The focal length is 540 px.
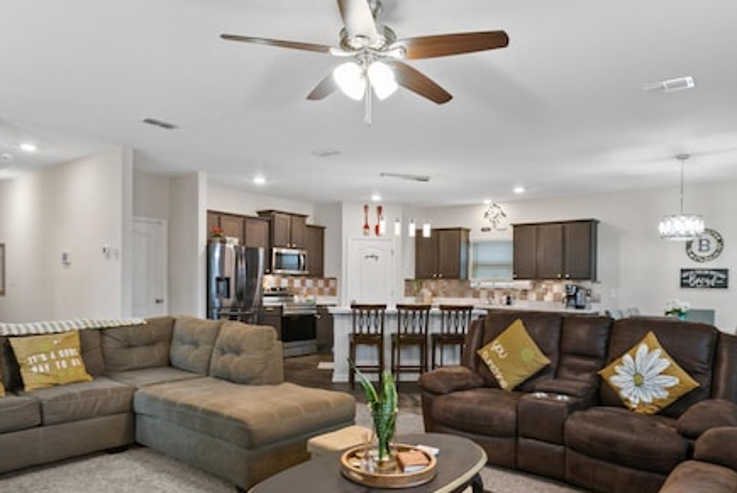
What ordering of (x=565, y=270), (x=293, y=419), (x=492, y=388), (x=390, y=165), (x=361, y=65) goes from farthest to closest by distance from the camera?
(x=565, y=270) → (x=390, y=165) → (x=492, y=388) → (x=293, y=419) → (x=361, y=65)

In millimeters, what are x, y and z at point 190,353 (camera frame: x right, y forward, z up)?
(-1502, 4673, -903)

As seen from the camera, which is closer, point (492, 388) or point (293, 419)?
point (293, 419)

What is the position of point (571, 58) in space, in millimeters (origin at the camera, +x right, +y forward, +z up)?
(1265, 3299, 1168)

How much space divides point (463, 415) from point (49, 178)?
20.8ft

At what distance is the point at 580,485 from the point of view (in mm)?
3350

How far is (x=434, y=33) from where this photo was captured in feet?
9.85

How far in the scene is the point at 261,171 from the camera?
729 cm

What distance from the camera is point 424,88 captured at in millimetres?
3015

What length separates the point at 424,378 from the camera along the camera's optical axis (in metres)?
4.12

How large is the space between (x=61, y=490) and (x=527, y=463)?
2.90 m

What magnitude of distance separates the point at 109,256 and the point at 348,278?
4674 mm

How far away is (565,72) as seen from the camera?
352 cm

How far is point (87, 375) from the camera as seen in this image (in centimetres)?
424

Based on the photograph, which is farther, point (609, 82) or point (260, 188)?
point (260, 188)

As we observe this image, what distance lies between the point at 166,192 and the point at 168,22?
538cm

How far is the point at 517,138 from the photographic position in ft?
17.1

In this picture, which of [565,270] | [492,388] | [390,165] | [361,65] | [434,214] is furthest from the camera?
[434,214]

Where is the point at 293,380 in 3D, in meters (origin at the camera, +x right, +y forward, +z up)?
(-0.91, 6.79, -1.65)

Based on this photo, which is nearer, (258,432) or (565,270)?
(258,432)

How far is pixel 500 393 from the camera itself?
3.97 meters

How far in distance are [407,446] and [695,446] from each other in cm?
147

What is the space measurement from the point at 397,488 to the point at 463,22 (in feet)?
7.67
